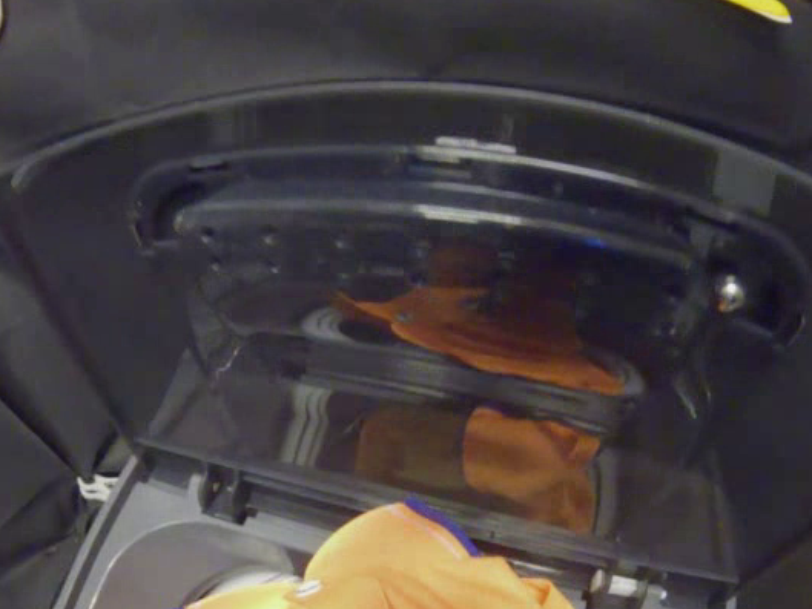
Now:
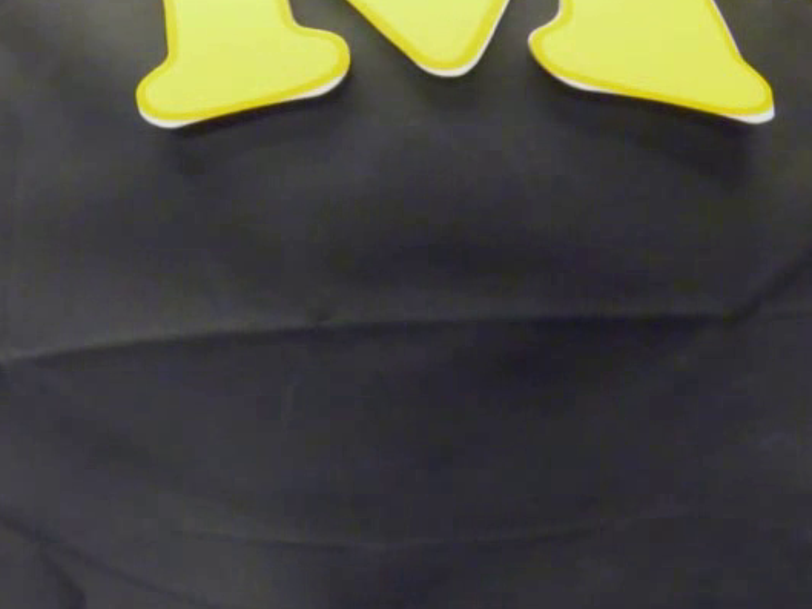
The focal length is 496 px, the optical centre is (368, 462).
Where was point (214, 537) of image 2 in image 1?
hidden
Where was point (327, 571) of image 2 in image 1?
hidden
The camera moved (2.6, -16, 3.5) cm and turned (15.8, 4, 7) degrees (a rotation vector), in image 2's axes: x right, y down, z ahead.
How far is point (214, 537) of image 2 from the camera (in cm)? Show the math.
In image 1: hidden, so can't triangulate
Estimated depth ≈ 51.9 cm
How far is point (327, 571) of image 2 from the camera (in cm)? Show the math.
In image 1: hidden, so can't triangulate
Estimated depth ≈ 53.1 cm
